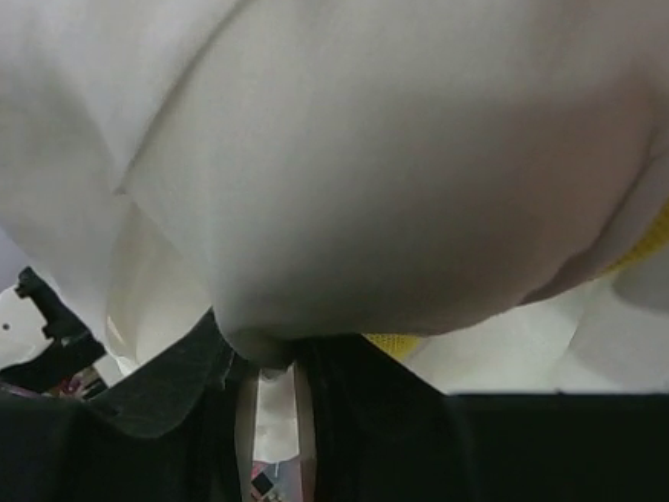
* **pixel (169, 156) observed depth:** 90 mm
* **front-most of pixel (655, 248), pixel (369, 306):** Pixel (369, 306)
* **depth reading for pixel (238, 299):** 92 mm
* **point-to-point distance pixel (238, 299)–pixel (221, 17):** 41 mm
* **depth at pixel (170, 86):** 83 mm
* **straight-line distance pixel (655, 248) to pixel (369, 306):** 66 mm
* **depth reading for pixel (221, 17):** 75 mm
